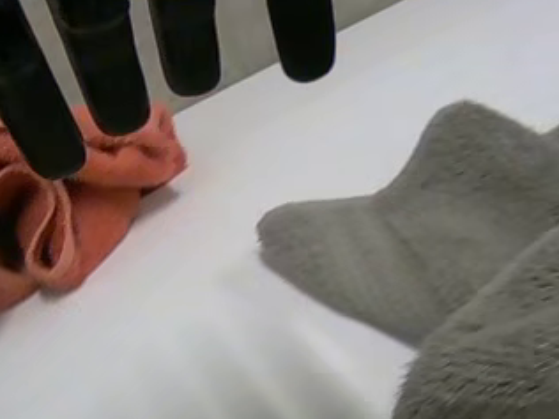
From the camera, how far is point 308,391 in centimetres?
26.5

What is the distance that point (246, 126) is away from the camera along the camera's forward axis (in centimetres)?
57.6

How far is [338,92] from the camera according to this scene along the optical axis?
567 mm

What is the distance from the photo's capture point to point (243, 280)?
356 millimetres

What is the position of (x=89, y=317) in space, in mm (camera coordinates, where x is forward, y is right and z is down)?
(382, -104, 60)

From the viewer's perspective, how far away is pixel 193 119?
2.137 feet

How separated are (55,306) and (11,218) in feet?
0.241

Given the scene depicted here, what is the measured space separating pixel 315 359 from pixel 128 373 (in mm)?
96

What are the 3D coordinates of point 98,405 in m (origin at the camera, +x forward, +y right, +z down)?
(0.308, -0.082, 0.089)

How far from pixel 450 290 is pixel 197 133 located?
1.226 ft

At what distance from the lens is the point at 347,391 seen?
0.843 ft

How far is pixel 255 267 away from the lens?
0.363 metres

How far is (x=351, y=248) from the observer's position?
12.54 inches

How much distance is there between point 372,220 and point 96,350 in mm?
154

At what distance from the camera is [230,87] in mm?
714

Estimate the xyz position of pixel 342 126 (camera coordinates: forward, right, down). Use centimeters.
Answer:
(49.6, 4.5, -5.7)
